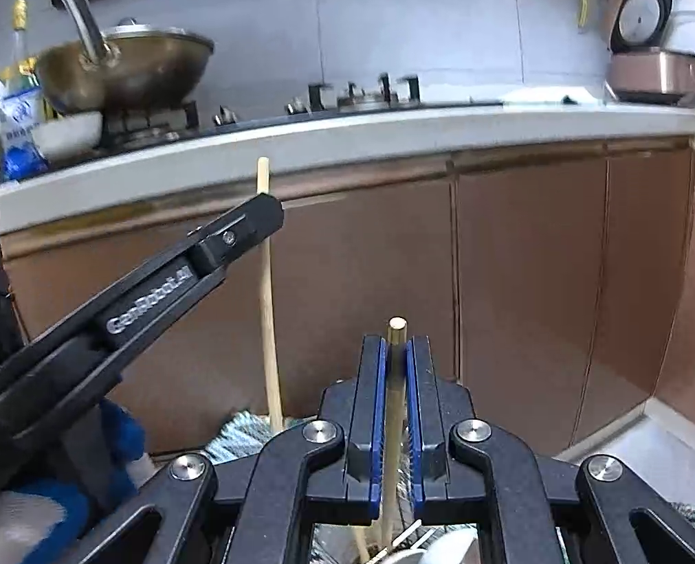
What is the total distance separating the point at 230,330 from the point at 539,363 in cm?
50.2

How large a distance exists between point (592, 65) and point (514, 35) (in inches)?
13.40

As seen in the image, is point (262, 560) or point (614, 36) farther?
point (614, 36)

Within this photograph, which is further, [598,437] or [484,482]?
[598,437]

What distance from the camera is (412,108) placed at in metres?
0.54

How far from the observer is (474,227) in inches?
20.80

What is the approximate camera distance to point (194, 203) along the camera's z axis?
1.384ft

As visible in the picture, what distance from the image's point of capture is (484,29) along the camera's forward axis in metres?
0.97

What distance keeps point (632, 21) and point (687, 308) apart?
0.92 m

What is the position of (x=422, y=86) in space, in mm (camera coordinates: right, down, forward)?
(186, -500, 995)

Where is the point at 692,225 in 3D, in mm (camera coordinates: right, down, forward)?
(726, -102, 674)

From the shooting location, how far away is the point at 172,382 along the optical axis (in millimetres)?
493

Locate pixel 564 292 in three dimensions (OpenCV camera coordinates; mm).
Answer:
(346, 22, 621)

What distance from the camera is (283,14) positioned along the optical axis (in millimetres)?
846

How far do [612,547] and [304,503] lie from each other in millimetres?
50

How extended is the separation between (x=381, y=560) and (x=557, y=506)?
19.3 cm

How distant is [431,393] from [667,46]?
5.253ft

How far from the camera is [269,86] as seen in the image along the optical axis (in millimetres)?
909

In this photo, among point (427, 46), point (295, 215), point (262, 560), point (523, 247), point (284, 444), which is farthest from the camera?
point (427, 46)

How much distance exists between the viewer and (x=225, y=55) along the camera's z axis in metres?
0.85

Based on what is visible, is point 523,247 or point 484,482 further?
point 523,247

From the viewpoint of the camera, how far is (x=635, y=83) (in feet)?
3.08

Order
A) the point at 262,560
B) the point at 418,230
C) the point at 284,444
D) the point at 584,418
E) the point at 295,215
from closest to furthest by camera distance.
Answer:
1. the point at 262,560
2. the point at 284,444
3. the point at 295,215
4. the point at 418,230
5. the point at 584,418
